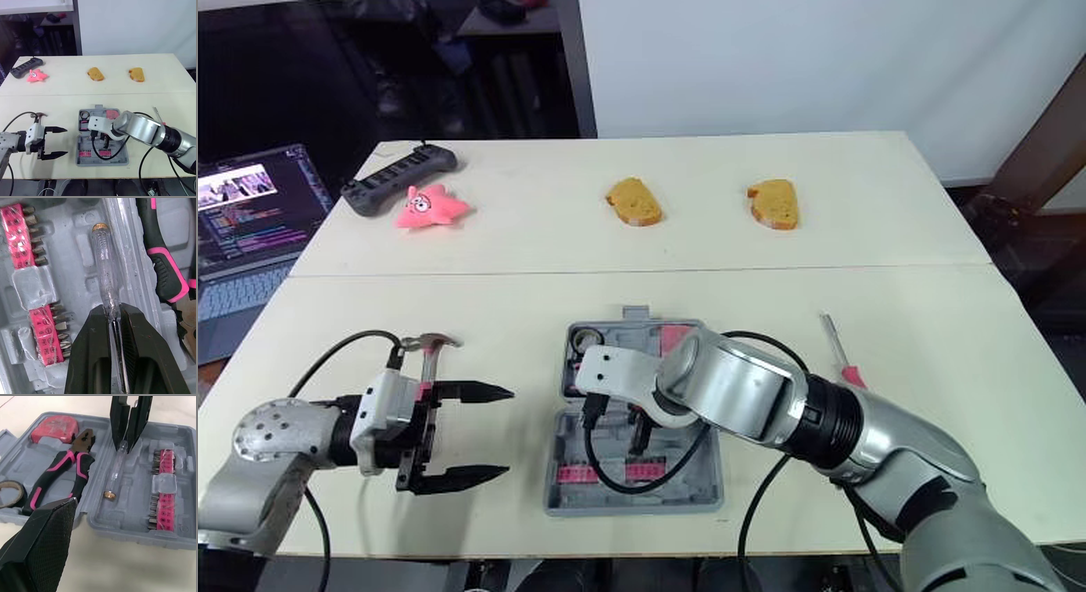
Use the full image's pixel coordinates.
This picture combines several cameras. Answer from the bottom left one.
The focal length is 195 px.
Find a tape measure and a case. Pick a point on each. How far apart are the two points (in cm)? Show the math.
Tape measure: pixel (55, 427), depth ≈ 28.6 cm
Case: pixel (144, 536), depth ≈ 17.7 cm
Offset across the image ≈ 18.1 cm
Depth offset = 28.6 - 17.7 = 10.9 cm
Distance = √(offset across the image² + depth offset²) = √(18.1² + 10.9²) = 21.1 cm
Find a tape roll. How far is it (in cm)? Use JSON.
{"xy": [4, 495], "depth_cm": 21.6}
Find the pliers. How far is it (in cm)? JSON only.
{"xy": [56, 472], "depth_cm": 23.4}
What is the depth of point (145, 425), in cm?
21.1
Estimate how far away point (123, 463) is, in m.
0.251
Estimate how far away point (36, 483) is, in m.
0.221
